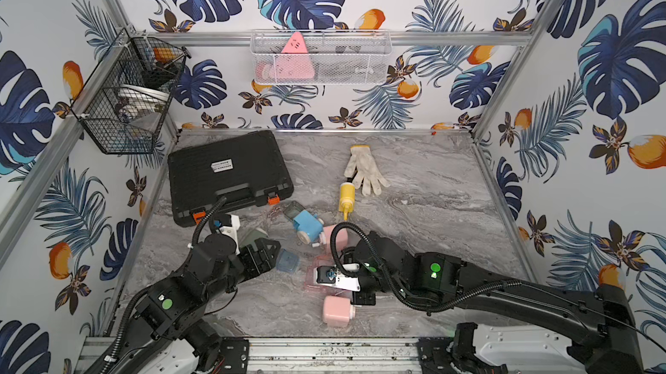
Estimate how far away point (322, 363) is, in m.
0.754
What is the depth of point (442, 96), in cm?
114.9
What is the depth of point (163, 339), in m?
0.483
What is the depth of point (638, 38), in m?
0.654
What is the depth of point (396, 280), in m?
0.532
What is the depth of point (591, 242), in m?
0.755
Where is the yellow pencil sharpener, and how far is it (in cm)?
(347, 201), 95.6 cm
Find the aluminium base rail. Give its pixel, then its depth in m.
(377, 359), 0.773 m
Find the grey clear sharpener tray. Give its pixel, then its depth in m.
(293, 209), 1.015 m
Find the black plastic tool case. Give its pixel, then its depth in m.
(209, 178), 1.015 m
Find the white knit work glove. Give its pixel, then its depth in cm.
(368, 174), 108.2 cm
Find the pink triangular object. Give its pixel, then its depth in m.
(294, 61), 0.930 m
